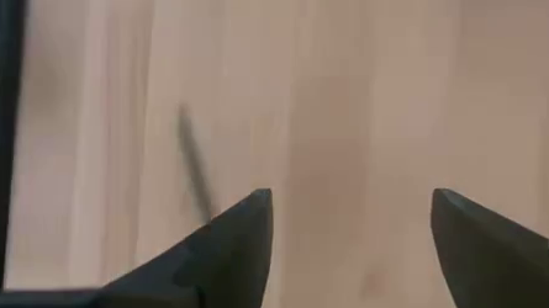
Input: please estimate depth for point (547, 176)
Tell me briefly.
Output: Roughly 21.0 cm.
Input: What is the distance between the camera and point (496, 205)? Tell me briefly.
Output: Maybe 21.6 cm.
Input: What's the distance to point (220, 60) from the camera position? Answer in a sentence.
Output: It's 24.9 cm away.
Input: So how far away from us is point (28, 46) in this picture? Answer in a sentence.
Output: Its depth is about 27.8 cm.
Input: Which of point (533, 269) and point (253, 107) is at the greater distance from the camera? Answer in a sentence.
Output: Point (253, 107) sits farther back.
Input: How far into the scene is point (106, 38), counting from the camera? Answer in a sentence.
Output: I'd say 26.5 cm.
